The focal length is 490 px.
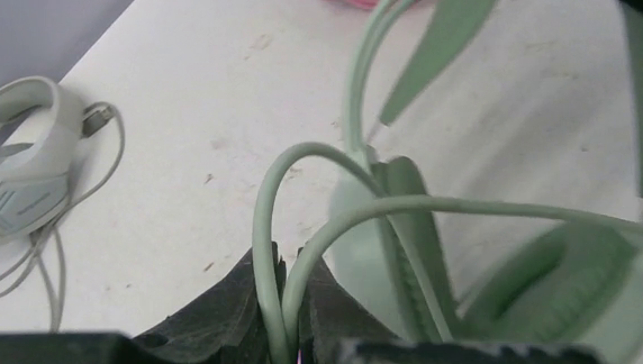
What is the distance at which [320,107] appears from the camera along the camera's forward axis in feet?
1.594

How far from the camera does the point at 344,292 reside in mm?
100

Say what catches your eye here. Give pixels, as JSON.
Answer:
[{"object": "thin green cable", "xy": [309, 255]}, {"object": "green cup", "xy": [563, 279]}]

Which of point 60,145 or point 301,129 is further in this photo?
point 60,145

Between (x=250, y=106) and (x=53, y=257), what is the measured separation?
288mm

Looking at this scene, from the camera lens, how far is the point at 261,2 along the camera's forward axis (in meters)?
0.553

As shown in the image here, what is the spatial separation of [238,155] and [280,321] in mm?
417

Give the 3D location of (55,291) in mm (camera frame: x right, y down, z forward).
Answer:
(-298, 123, 528)

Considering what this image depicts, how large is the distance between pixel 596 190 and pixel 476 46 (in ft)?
0.536

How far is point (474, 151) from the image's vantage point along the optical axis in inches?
16.62

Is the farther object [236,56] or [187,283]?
[236,56]

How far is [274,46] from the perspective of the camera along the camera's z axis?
1.731ft

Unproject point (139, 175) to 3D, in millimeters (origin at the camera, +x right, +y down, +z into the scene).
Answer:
(-203, -7, 537)

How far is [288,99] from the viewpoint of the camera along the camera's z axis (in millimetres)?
501

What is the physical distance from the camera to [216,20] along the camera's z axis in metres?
0.567

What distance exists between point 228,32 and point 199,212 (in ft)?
0.697

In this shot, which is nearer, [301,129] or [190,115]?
[301,129]

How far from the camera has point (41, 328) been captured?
0.519 meters
